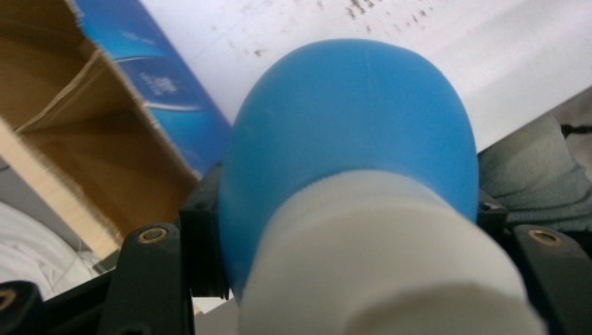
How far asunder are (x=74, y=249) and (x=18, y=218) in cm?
22.6

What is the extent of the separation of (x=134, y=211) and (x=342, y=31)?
0.974 feet

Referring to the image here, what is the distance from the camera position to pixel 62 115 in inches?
9.80

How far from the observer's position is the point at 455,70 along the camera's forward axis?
0.359m

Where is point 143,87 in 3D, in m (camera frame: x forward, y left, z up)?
(0.235, 0.120, 0.063)

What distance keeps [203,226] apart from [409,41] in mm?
349

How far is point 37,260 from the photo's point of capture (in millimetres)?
1190

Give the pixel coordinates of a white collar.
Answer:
(380,268)

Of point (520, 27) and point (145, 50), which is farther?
point (520, 27)

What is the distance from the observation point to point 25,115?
0.245m

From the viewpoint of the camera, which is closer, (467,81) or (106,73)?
(106,73)

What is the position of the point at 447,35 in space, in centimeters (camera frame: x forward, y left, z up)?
(34.9, -17.5, 15.4)

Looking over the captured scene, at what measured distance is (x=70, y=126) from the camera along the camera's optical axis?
0.277 m

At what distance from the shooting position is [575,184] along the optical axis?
470 mm

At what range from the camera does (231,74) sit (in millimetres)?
370

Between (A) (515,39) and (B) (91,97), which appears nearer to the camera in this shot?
(B) (91,97)

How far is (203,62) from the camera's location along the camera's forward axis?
36.7cm

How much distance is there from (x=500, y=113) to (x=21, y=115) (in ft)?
1.610
